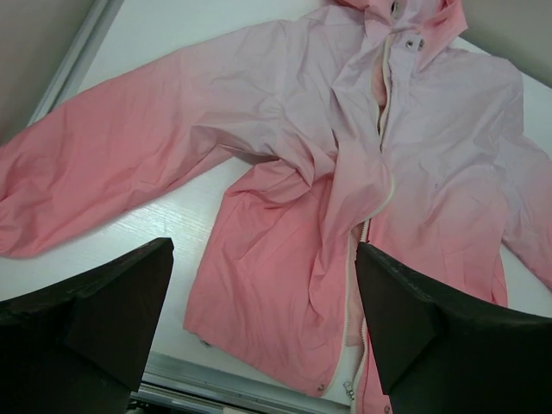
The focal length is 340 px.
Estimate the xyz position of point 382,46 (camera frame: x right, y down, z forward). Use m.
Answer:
(0.174, -0.269, 0.551)

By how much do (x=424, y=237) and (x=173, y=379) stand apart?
0.42m

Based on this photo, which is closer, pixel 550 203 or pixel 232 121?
pixel 232 121

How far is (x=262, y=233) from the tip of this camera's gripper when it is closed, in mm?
340

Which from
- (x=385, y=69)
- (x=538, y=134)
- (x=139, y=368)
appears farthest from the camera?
(x=538, y=134)

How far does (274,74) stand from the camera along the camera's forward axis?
1.650 feet

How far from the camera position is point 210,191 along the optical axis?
0.49 metres

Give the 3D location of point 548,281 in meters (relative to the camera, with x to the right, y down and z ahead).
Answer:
(0.498, 0.131, 0.613)

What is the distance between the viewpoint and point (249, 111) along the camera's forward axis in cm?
48.1

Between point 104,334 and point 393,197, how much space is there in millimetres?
508

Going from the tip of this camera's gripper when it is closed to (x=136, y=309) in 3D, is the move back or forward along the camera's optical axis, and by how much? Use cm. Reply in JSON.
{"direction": "back", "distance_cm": 3.7}

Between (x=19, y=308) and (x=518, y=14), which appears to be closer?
(x=19, y=308)

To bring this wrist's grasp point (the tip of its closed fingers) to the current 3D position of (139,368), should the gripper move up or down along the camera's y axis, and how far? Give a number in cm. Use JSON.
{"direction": "down", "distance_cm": 3.8}

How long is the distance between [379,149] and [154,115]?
319 millimetres

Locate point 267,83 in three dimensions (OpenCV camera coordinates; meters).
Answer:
(-0.012, -0.187, 0.499)

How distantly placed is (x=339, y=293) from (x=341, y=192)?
0.525ft

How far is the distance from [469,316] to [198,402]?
18.46 inches

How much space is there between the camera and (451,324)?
6.7cm

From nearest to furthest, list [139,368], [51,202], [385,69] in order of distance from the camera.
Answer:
1. [139,368]
2. [51,202]
3. [385,69]

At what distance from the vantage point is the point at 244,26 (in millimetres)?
542

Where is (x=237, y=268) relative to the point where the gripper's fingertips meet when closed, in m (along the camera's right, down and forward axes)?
(-0.047, 0.064, 0.320)

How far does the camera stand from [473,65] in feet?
2.02

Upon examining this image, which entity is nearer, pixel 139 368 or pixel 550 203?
pixel 139 368

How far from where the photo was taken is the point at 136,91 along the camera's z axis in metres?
0.47

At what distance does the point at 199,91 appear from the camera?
0.49 metres

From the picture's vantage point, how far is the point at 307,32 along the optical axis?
0.53 metres

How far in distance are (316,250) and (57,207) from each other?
35.1 centimetres
